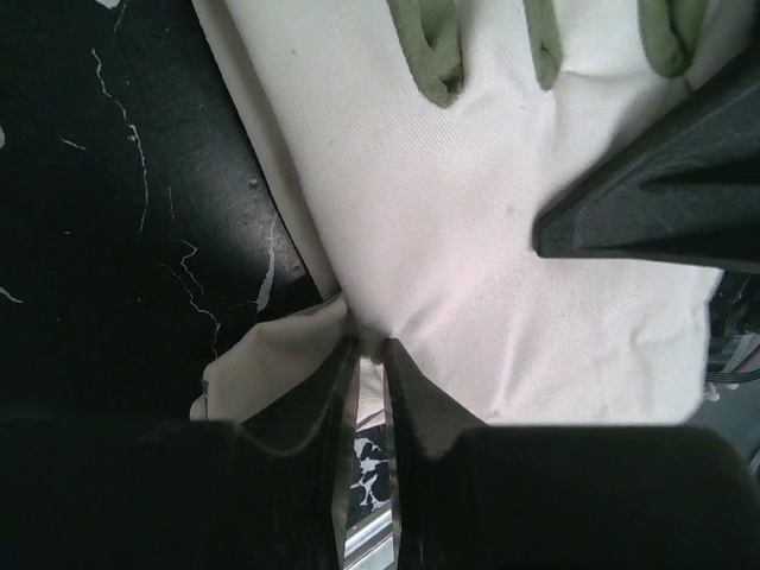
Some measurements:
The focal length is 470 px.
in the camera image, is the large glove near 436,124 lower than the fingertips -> no
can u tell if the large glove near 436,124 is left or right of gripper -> right
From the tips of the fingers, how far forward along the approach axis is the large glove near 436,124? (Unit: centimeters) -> about 3.5 cm
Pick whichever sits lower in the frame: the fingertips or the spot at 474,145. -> the fingertips
